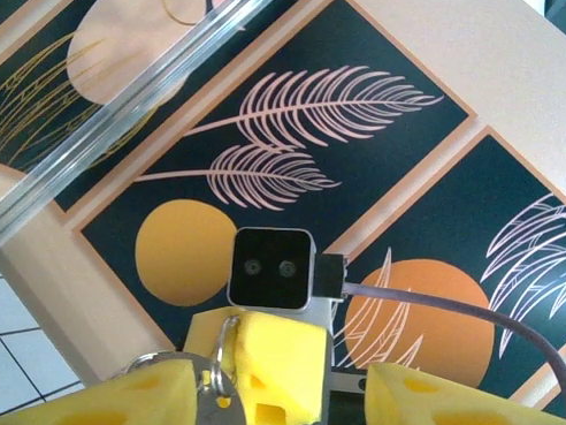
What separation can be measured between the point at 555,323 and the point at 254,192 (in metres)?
0.51

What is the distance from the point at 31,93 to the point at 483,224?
0.70 m

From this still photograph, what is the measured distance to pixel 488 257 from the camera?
0.72m

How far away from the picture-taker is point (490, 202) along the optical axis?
727 mm

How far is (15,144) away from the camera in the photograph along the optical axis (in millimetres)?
676

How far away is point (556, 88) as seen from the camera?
0.74 meters

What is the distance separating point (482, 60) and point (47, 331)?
83.5 cm

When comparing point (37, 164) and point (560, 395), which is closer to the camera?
point (560, 395)

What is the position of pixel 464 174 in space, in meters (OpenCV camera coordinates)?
(0.291, -0.061, 0.737)

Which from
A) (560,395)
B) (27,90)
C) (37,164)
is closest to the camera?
(27,90)

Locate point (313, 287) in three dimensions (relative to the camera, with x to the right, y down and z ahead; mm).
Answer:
(15, 38, 234)

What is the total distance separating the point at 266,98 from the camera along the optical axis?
781 millimetres

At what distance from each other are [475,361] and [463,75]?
45.9 cm

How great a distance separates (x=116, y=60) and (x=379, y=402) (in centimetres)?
72.6

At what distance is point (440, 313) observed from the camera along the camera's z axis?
710 millimetres

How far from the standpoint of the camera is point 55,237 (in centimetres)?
77.4

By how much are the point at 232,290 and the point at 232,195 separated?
21.23 inches

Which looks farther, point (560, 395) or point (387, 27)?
point (387, 27)

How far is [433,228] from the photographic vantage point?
28.71 inches

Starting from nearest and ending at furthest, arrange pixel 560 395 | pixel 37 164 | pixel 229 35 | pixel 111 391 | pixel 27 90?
pixel 111 391
pixel 27 90
pixel 560 395
pixel 37 164
pixel 229 35

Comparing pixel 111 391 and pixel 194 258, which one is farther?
pixel 194 258

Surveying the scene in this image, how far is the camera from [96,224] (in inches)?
30.41

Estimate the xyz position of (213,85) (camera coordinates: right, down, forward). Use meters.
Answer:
(-0.122, -0.220, 0.791)
